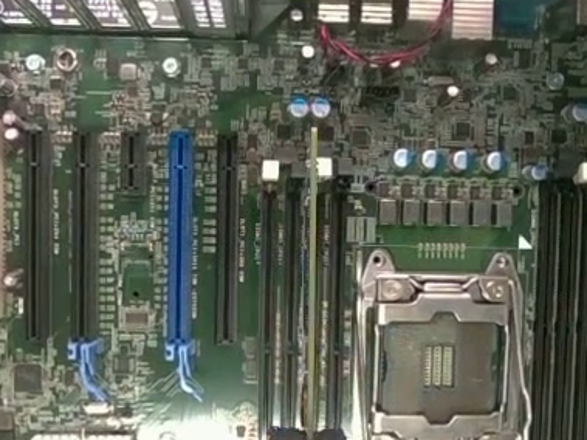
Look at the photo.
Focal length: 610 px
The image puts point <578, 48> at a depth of 11.1 inches.
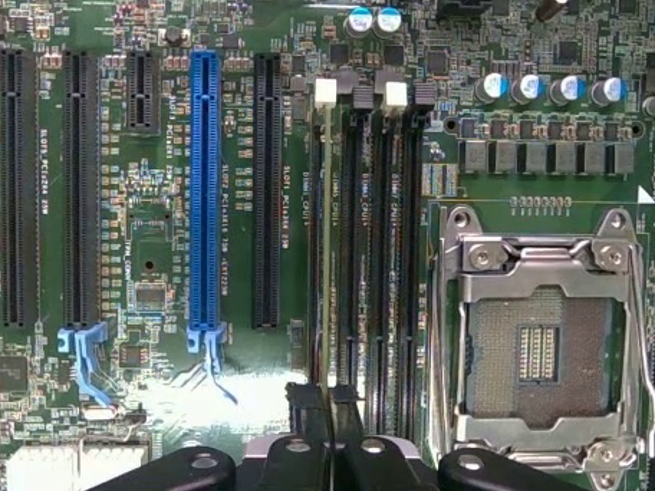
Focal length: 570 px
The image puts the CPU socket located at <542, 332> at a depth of 8.0 inches.
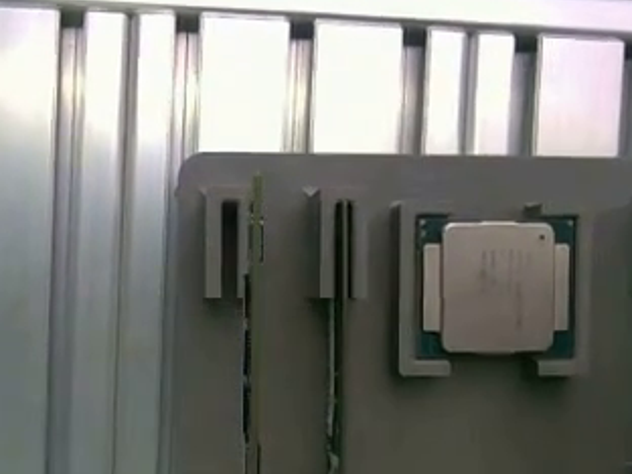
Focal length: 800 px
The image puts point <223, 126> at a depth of 11.1 inches.
